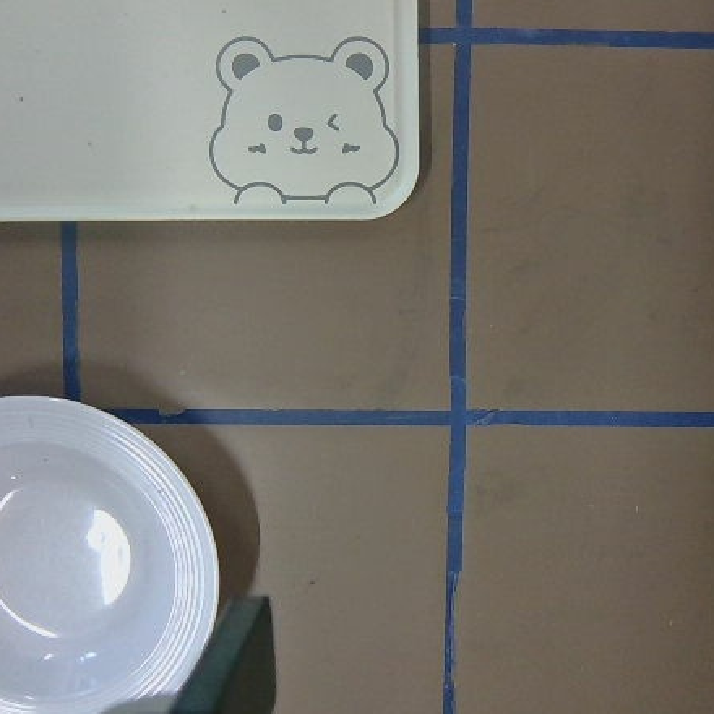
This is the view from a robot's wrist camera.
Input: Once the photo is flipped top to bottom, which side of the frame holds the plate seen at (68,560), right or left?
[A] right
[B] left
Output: B
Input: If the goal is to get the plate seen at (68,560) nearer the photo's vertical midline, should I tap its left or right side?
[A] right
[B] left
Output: B
